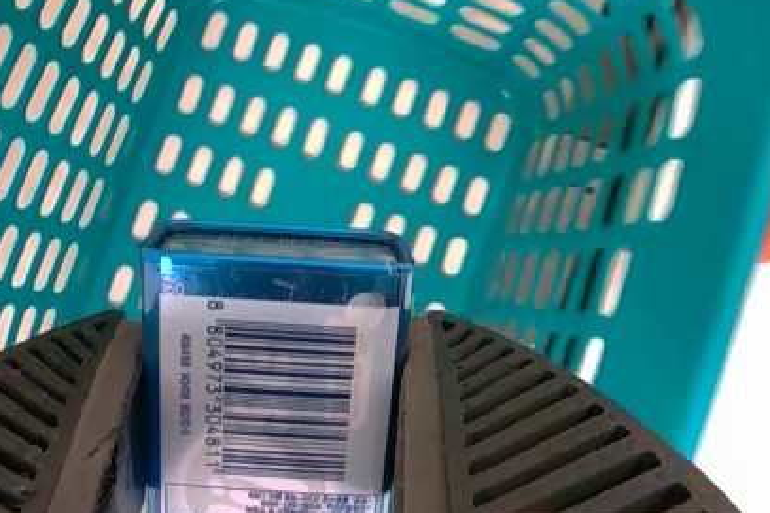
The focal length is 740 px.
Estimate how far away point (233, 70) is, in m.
0.401
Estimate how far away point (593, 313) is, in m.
0.261
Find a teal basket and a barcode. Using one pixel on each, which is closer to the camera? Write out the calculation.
Teal basket: at (509, 46), depth ≈ 36.7 cm
Barcode: at (288, 371), depth ≈ 11.1 cm
Depths: 11.1 < 36.7
Closer: barcode
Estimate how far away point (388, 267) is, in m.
0.107
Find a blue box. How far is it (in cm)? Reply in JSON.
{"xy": [275, 326], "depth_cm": 10.9}
